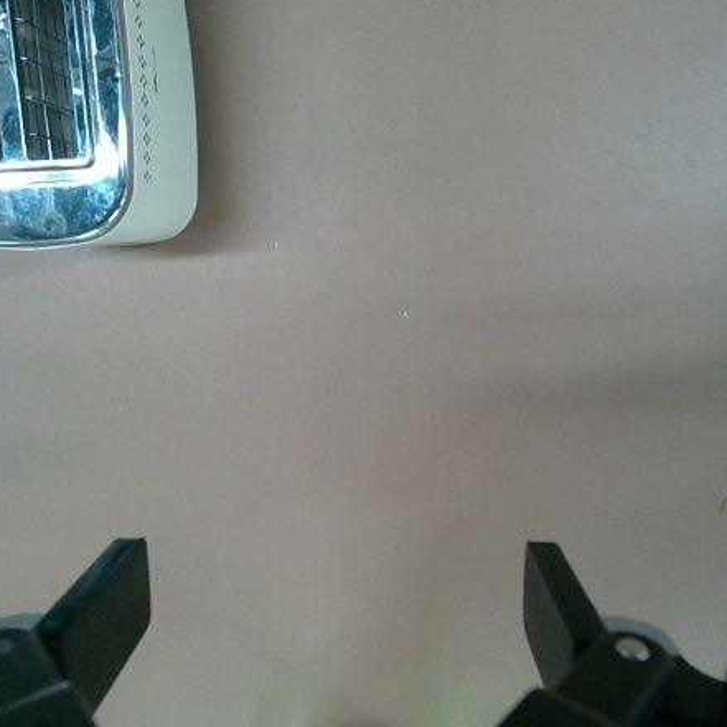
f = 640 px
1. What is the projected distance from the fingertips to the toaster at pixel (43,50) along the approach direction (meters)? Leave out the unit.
0.302
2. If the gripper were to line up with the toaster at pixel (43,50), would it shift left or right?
left
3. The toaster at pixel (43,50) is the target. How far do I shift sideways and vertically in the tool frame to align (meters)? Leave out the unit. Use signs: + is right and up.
[-0.224, 0.239]
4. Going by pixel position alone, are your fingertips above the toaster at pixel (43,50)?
no
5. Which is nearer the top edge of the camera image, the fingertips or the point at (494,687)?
the fingertips
